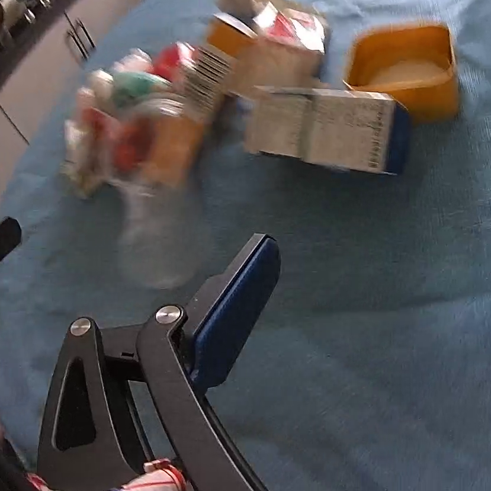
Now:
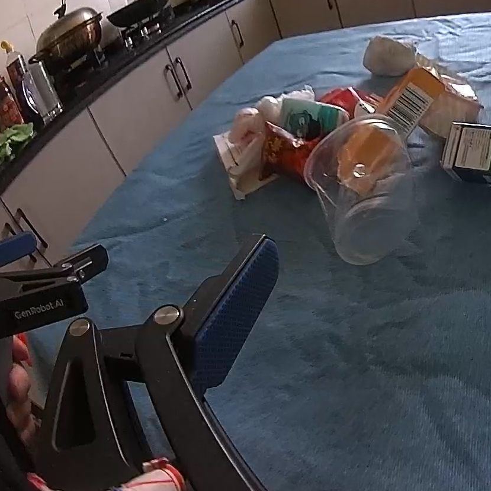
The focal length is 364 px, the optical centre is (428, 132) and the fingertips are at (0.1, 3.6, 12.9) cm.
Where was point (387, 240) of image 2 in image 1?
[193, 253]
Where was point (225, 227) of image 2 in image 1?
[72, 236]
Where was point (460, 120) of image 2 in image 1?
[276, 81]
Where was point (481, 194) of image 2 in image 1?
[314, 181]
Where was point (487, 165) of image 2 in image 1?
[295, 150]
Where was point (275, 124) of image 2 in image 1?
[102, 106]
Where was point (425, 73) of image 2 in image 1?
[228, 28]
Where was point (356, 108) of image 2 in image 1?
[175, 74]
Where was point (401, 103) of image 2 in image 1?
[197, 70]
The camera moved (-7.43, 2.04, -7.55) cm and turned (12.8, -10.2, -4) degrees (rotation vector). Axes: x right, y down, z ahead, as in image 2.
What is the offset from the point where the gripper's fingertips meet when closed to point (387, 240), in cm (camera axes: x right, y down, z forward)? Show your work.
In image 1: (193, 253)
Lens distortion: too large to triangulate
Depth by eye: about 23.1 cm
Right of the camera: about -2.7 cm
Down from the camera: about 7.1 cm
Offset = (right, down, depth) - fingertips = (-2.7, 7.1, 23.1) - (0.1, 3.6, 12.9) = (-2.8, 3.5, 10.2) cm
Would closing now pinch that exact spot? no
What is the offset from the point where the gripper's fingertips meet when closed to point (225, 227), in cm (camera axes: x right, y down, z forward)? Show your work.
In image 1: (72, 236)
Lens distortion: too large to triangulate
Depth by eye: about 26.8 cm
Right of the camera: about -17.3 cm
Down from the camera: about 8.1 cm
Offset = (right, down, depth) - fingertips = (-17.3, 8.1, 26.8) - (0.1, 3.6, 12.9) = (-17.4, 4.5, 13.9) cm
Would closing now pinch that exact spot? no
